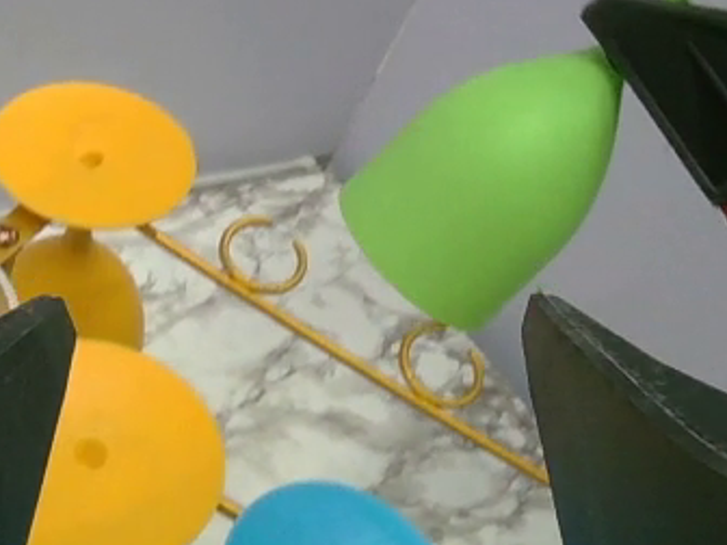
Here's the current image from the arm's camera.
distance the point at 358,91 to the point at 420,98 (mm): 80
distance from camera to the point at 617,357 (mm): 114
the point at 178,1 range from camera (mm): 674
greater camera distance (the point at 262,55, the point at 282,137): point at 282,137
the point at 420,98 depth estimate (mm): 920
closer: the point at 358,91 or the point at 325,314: point at 325,314
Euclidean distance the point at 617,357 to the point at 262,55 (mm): 731
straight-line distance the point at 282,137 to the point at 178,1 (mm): 274
